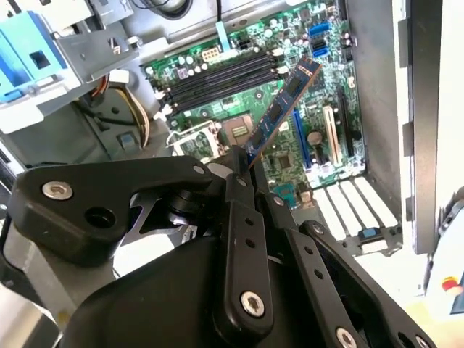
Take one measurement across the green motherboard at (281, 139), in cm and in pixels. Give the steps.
True size ≈ 25.1 cm
Edges: (239, 30), (307, 205)
Size in pixels = √((307 − 239)² + (205 − 30)²) = 188 px
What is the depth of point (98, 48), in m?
0.260
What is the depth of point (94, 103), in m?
0.378
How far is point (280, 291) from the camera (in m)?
0.078
